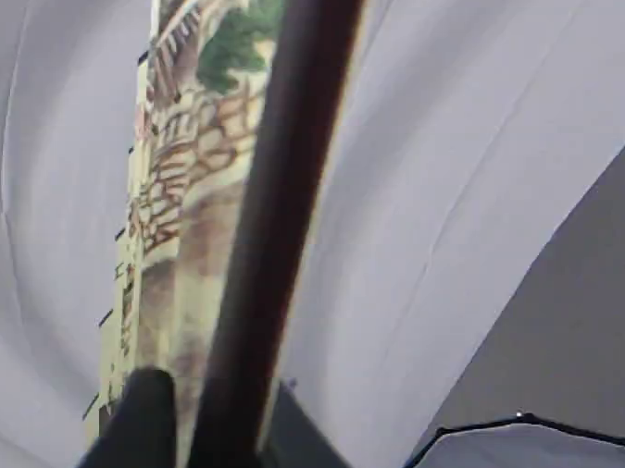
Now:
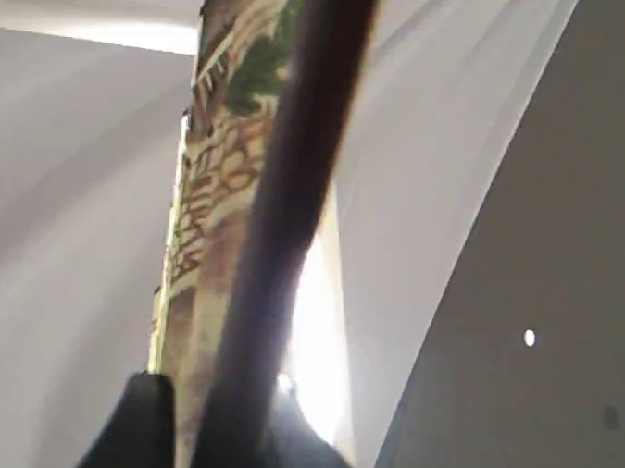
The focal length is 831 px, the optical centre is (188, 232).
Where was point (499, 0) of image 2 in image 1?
out of view
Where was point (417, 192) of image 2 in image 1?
out of view
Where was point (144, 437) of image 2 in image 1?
on the gripper
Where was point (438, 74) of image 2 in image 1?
out of view
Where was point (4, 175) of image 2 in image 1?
out of view
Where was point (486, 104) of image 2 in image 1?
out of view
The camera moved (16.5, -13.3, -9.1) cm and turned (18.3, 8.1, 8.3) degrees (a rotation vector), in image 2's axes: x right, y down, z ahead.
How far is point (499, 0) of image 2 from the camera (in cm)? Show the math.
Same point in image 1: out of view, so can't triangulate
Depth by eye ≈ 136.5 cm
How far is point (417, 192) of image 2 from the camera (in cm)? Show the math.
Same point in image 1: out of view, so can't triangulate
Depth by eye ≈ 144.7 cm
